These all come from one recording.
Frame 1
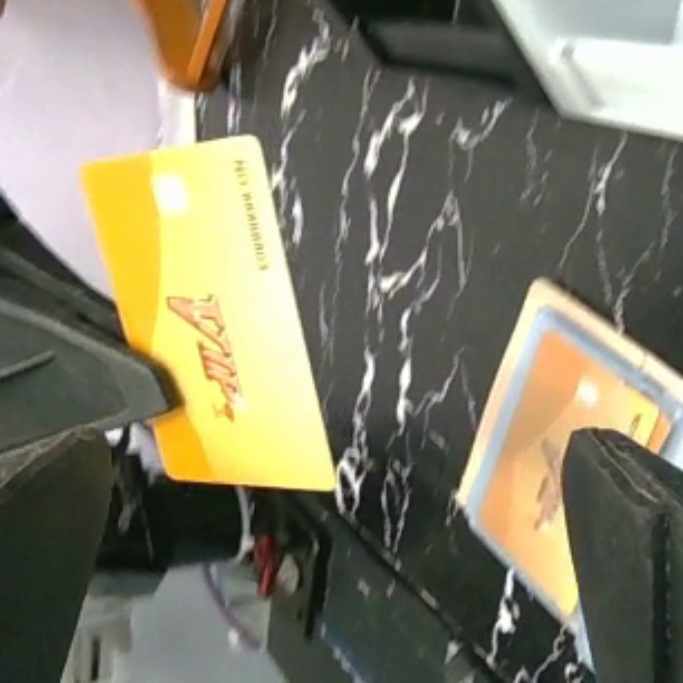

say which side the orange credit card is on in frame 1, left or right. left
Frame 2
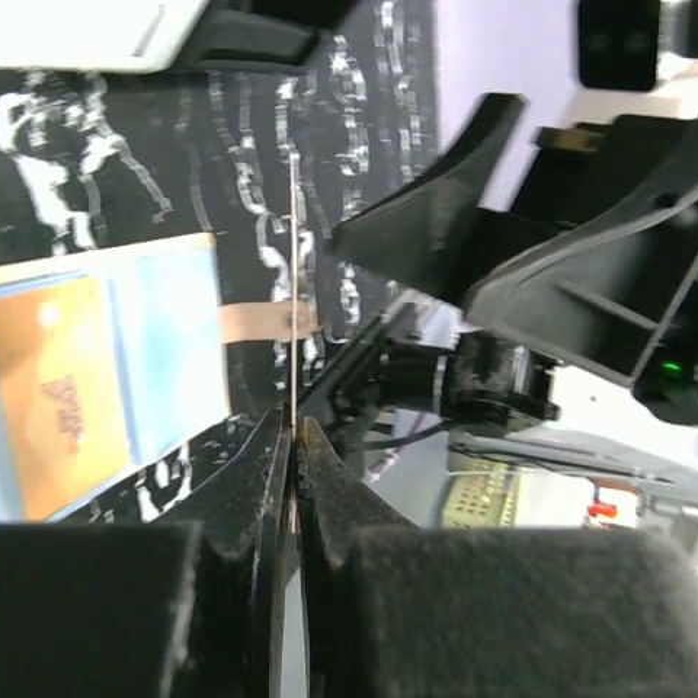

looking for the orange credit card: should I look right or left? left
